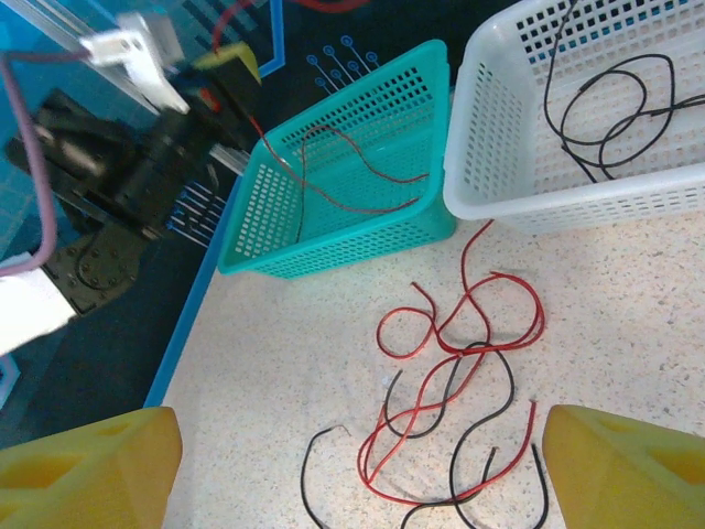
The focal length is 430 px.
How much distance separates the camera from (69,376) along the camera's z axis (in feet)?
2.318

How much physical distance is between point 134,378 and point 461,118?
2.337ft

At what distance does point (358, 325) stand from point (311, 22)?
43.6 centimetres

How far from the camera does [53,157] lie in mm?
315

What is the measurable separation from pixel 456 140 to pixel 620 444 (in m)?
0.381

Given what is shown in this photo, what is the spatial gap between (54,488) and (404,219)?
37.3 centimetres

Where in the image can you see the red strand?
[378, 173]

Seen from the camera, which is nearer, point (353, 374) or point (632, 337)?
point (632, 337)

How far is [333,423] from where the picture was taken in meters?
0.490

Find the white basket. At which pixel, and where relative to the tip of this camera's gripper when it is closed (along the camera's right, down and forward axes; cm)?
(496,122), offset (14.9, -18.9, 36.2)

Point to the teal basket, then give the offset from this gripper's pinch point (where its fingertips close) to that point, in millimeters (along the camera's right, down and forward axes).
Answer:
(332, 236), offset (-25, -70, 378)

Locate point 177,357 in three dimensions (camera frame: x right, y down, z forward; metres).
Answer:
(-0.324, 0.163, 0.790)

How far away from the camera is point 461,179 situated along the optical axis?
1.303ft

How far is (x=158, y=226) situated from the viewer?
37.4cm

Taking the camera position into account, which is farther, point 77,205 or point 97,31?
point 97,31

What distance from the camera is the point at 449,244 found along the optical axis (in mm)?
501

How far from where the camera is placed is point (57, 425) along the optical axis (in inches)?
27.13

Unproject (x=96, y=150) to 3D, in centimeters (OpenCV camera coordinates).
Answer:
(-19.7, -9.1, 32.7)

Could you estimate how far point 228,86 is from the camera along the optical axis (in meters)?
0.390

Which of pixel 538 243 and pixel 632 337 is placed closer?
pixel 632 337
